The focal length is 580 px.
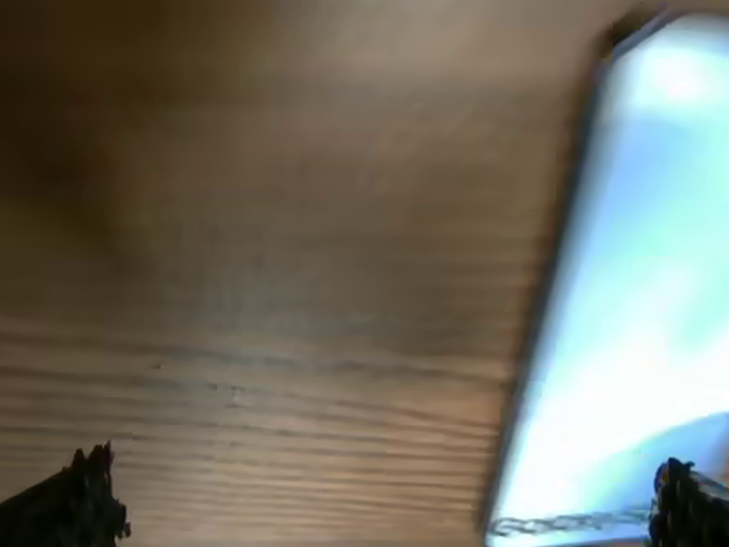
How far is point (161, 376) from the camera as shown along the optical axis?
137mm

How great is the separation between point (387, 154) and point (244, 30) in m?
0.035

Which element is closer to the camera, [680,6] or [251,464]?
[680,6]

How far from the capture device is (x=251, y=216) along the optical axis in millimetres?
121

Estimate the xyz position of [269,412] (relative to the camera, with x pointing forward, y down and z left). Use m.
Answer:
(0.147, 0.036, 0.024)

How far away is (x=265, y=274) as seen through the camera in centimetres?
12.8

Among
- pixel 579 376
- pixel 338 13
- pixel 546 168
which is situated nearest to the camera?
pixel 338 13

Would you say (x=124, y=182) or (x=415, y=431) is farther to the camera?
(x=415, y=431)

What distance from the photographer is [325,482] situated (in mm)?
163

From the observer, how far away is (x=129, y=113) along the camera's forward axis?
10.9cm

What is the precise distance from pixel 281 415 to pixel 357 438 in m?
0.023

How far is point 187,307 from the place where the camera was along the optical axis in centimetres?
12.9

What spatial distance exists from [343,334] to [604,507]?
10.8cm

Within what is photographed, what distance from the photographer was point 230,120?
0.112 metres

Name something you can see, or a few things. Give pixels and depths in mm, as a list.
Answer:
- phone [705, 274]: 138 mm

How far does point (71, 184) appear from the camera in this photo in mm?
113

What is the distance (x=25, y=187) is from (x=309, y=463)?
9.6cm

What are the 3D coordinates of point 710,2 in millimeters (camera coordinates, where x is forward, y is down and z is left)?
(114, -55, -70)
